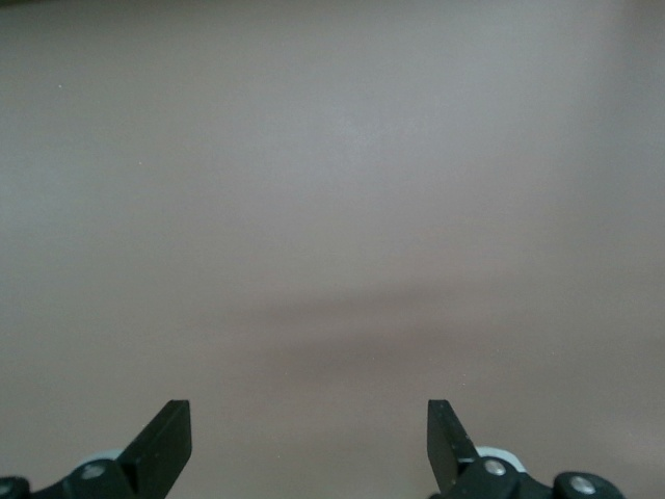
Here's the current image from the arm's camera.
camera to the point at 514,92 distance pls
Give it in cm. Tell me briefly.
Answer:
Roughly 58.5 centimetres.
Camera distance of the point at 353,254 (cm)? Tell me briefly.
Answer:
About 63.3 centimetres.
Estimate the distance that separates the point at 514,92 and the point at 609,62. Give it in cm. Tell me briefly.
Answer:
Roughly 13.6 centimetres in a straight line.
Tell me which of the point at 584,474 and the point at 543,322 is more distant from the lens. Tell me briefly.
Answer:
That's the point at 543,322.
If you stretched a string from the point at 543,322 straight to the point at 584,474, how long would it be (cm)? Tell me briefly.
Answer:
Estimated: 59.6 centimetres.
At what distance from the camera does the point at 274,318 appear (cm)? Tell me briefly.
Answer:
About 65.5 centimetres.
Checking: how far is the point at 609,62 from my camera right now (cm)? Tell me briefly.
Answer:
About 57.2 centimetres.
